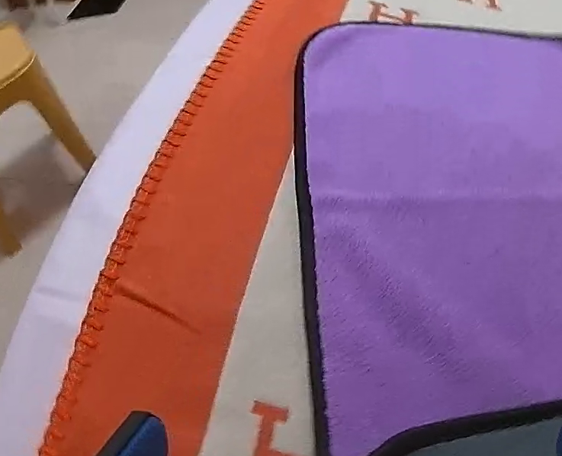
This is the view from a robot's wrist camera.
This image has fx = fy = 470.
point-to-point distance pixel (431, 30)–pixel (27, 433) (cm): 39.3
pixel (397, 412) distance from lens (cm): 18.7
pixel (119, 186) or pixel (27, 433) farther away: pixel (119, 186)
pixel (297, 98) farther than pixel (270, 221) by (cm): 4.9
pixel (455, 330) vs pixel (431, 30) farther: pixel (431, 30)
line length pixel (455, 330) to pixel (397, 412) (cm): 5.0
